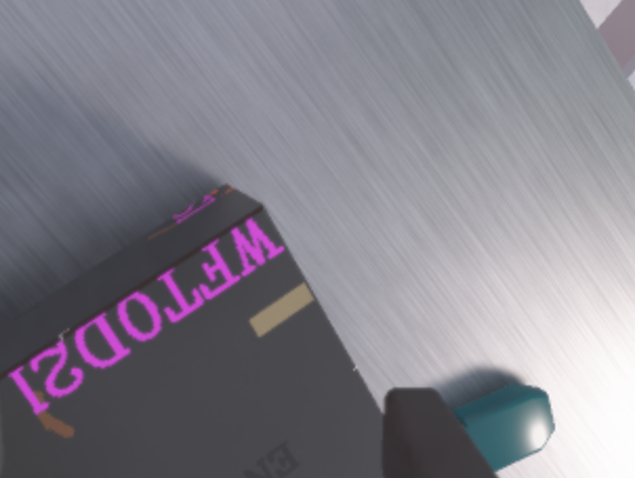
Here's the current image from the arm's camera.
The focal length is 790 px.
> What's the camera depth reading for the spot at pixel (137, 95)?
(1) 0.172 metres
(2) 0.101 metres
1
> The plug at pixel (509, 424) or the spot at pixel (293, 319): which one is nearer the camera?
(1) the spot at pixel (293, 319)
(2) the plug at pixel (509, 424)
1
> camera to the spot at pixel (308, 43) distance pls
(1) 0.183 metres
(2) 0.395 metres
1
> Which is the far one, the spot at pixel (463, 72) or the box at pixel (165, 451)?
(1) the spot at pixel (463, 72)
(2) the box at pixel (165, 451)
1
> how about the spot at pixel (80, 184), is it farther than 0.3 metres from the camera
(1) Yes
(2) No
2
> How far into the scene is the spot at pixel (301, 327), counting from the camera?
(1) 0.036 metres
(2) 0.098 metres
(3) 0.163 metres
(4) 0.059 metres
3
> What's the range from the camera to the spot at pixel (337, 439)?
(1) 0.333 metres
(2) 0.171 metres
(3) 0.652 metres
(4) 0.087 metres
2
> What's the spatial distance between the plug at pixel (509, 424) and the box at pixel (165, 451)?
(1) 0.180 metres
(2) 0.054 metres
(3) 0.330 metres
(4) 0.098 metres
4
